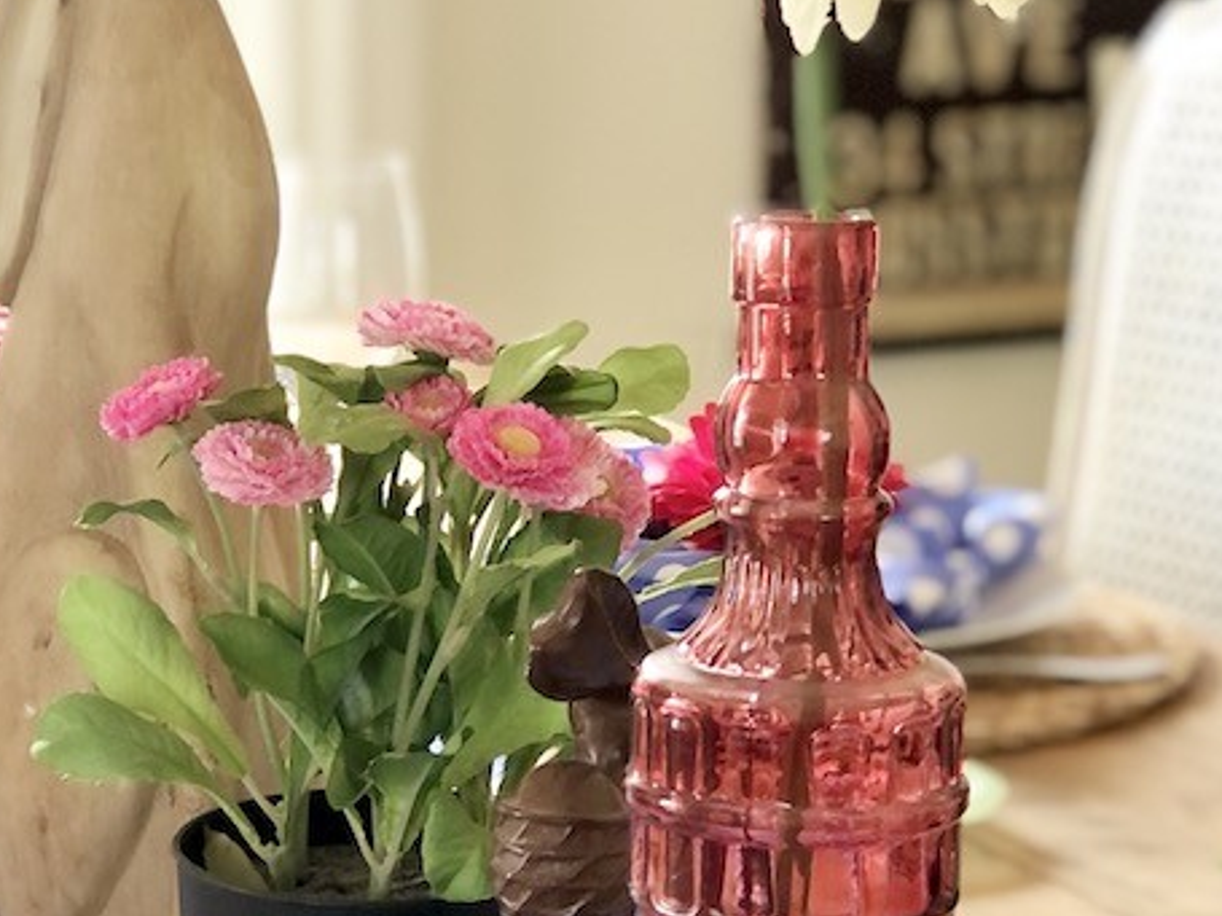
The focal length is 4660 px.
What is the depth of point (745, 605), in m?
1.059
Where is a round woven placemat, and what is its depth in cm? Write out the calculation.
Position in the image: (1078, 699)
Edge pixels: (965, 726), (1188, 632)
Size in pixels = √((1188 - 965)² + (726 - 632)²) = 242 px
Real size ≈ 9.4 cm
Depth = focal length × real size / size in pixels = 4660 × 9.4 / 242 = 181.0 cm
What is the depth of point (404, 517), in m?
1.249
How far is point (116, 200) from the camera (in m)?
1.355
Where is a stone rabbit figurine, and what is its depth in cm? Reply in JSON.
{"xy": [95, 307], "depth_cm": 136.0}
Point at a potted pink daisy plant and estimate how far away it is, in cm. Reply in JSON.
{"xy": [350, 705], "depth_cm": 125.1}
